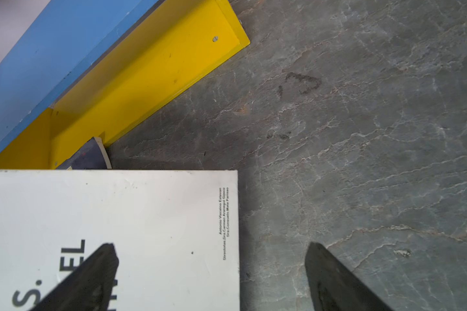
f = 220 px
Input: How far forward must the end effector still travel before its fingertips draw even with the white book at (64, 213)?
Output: 2.1 in.
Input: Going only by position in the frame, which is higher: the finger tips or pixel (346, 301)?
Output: The finger tips.
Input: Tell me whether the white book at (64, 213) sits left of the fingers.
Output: Yes.
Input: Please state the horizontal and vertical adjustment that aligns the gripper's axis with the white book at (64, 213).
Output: Left by 4.0 in, down by 1.3 in.
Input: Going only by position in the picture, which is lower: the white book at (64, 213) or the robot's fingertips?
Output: The robot's fingertips.
